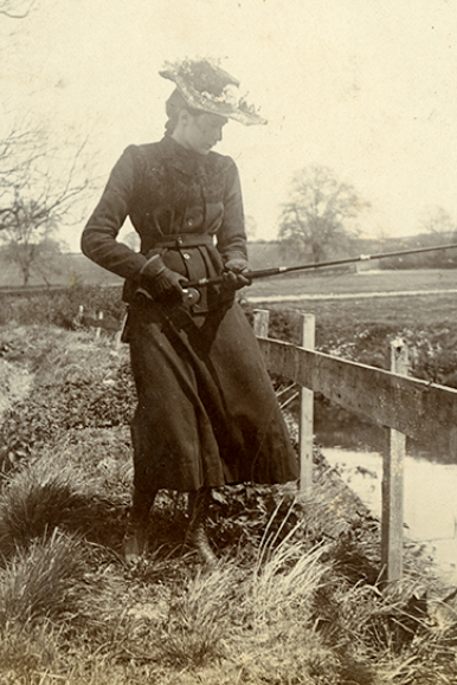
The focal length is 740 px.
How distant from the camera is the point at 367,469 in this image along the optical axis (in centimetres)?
726

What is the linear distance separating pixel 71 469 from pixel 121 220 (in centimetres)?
184

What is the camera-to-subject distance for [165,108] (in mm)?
3768

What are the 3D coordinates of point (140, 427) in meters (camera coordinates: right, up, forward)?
(-0.43, -0.42, 3.64)

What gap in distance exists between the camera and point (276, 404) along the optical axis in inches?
145

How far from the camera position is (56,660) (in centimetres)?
303

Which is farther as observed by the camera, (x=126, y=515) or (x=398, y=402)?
(x=126, y=515)

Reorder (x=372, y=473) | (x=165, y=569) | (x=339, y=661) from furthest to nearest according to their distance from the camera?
(x=372, y=473)
(x=165, y=569)
(x=339, y=661)

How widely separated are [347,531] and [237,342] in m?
1.71

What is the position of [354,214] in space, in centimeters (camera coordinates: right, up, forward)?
(76, 77, 448)

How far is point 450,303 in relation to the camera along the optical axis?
11.3m

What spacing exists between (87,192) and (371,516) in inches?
129

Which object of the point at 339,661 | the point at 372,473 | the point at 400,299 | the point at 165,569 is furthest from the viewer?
the point at 400,299

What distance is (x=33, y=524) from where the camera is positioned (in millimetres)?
4130

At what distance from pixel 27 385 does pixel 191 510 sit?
4264mm

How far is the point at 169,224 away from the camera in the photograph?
11.9 ft

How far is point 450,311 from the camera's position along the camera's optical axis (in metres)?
11.5

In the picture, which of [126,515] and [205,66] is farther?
[126,515]

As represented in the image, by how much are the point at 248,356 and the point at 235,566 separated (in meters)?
1.04

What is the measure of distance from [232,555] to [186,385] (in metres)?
1.00

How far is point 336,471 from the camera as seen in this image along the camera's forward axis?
6814 mm

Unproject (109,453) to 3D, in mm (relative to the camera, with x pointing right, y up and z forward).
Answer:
(-846, -791, 5289)
